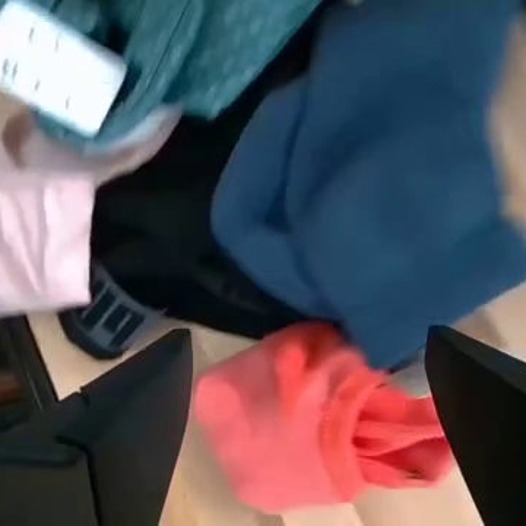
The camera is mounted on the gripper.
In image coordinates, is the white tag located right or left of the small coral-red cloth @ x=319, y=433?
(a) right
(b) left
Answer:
(b) left
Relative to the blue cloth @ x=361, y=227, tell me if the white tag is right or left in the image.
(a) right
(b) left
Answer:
(b) left
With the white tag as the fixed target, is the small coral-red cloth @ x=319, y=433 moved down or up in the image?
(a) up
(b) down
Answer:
(a) up
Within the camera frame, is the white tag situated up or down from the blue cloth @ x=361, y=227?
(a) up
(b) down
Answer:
(a) up
